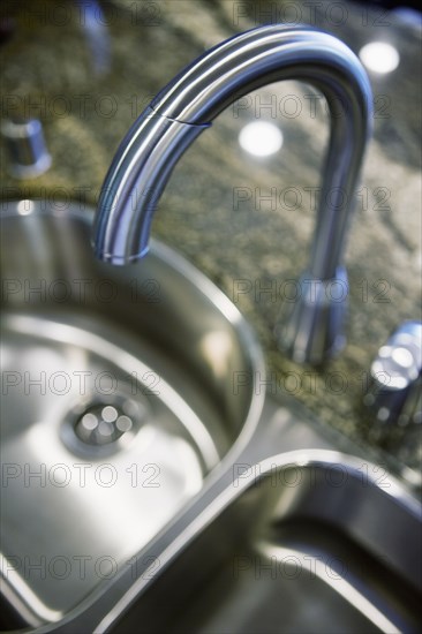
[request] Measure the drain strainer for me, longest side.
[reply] 0.3 feet
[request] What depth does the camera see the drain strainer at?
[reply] 4.2 feet
